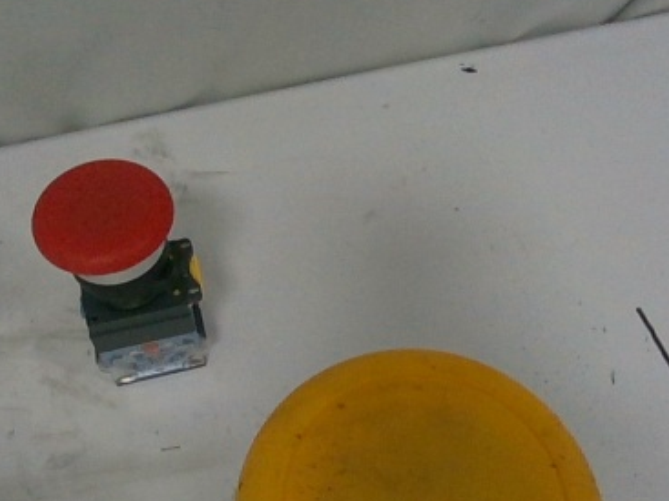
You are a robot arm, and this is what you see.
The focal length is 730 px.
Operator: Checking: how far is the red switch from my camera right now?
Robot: About 19.2 centimetres.
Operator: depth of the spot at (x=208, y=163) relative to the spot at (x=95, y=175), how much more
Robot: About 10.1 centimetres.
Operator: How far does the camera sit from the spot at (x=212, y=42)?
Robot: About 28.9 centimetres.
